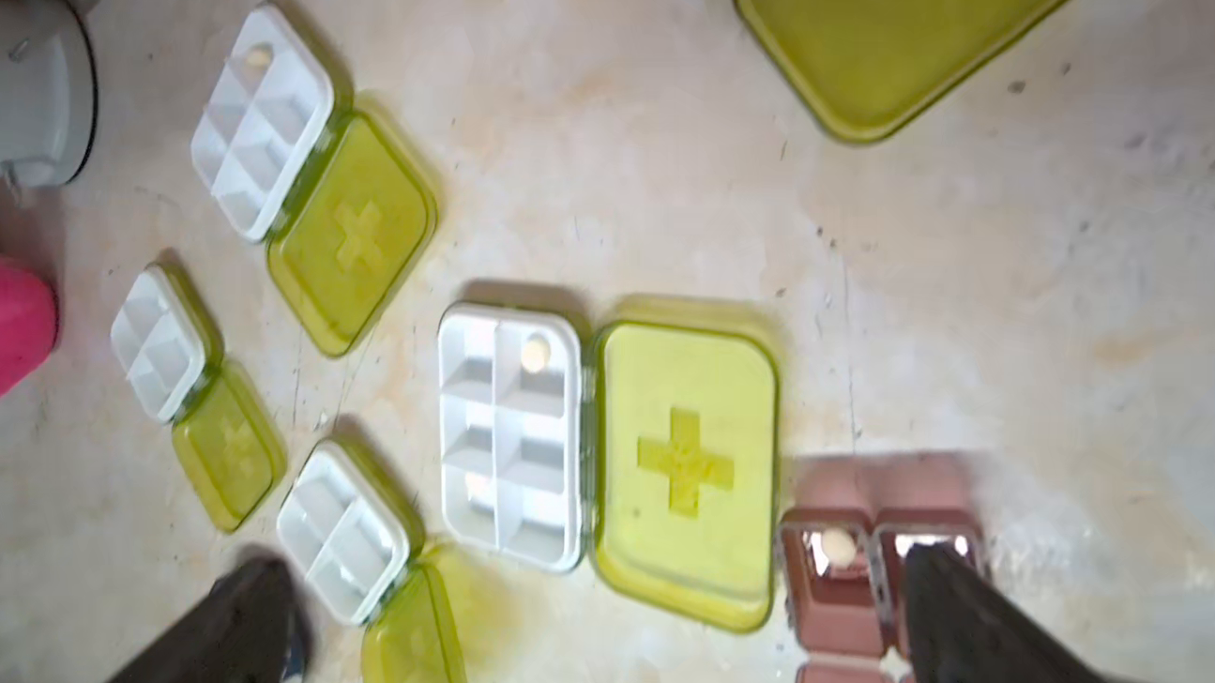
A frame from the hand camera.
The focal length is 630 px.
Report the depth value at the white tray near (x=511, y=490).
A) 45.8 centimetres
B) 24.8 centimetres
B) 24.8 centimetres

